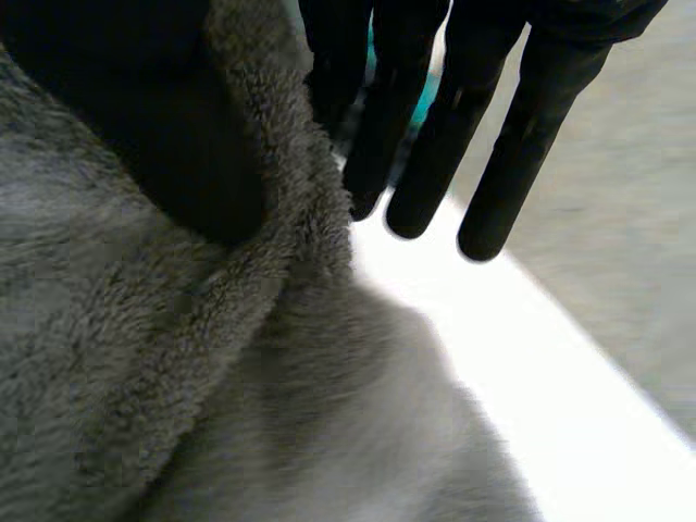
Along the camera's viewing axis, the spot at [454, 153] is 13.2 cm out.
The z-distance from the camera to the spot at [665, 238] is 47.3 cm.
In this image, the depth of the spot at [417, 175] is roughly 13.5 cm.
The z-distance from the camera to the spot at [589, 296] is 51.7 cm.
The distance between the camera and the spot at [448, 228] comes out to 49.0 cm.
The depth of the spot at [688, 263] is 45.4 cm.
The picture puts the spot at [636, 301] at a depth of 48.2 cm.
